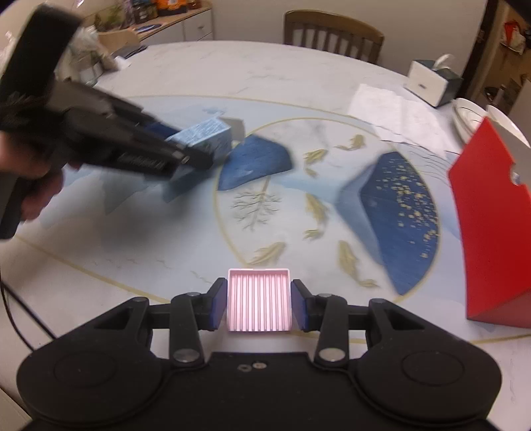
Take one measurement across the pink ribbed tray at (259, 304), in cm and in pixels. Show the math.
Real size ≈ 3.9 cm
Edges: (259, 269), (259, 331)
Size in the image = 331 - 269 = 62 px
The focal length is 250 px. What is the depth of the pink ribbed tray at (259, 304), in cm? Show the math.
Depth = focal length · real size / size in the image = 250 · 3.9 / 62 = 15.7 cm
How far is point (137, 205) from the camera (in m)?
0.224
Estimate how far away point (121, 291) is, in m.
0.178
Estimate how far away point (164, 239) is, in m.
0.204
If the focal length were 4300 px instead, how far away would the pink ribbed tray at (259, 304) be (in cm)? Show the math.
Depth = focal length · real size / size in the image = 4300 · 3.9 / 62 = 270.5 cm
